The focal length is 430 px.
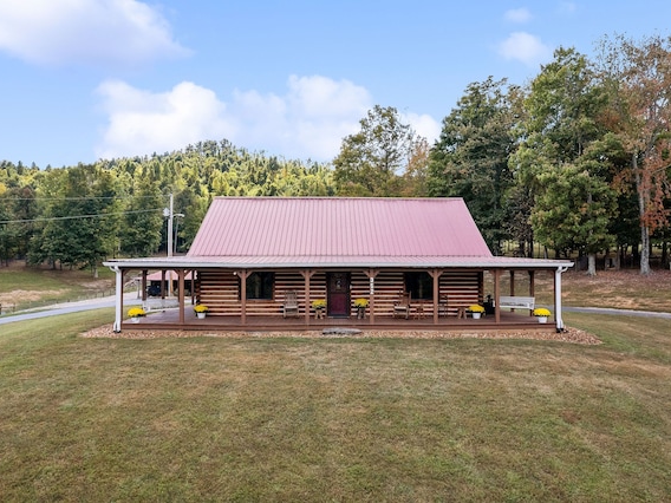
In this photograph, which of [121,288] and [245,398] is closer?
[245,398]

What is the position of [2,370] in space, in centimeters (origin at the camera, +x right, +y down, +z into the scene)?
(-763, 273, 990)

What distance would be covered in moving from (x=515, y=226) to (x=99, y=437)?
32.7 metres

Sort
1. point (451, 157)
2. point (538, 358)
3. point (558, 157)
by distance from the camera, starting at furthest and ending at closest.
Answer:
point (451, 157) > point (558, 157) > point (538, 358)

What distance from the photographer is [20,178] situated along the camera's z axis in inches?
3187

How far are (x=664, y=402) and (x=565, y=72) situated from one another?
27169 millimetres

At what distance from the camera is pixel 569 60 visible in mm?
29523

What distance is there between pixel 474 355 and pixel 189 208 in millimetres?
62592

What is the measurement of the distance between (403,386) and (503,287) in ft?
82.4

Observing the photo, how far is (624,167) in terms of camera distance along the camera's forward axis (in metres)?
29.5

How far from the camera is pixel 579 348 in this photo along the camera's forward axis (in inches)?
478

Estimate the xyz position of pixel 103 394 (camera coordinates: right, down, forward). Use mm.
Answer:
(-4568, 2828, 8454)

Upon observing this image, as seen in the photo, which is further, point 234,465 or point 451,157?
point 451,157

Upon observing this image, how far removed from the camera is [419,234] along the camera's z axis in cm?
1818

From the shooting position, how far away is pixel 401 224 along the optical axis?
1881 centimetres

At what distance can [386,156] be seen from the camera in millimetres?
39238

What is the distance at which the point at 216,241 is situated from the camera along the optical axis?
17429 millimetres

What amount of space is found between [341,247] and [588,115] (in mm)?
22710

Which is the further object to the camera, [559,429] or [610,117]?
[610,117]

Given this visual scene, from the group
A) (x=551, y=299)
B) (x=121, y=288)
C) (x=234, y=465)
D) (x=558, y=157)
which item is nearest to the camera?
(x=234, y=465)

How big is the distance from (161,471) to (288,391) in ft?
10.3

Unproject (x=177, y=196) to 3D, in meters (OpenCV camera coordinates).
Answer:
(-25.42, -8.85, 69.07)

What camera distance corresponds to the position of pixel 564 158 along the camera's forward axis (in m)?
30.0
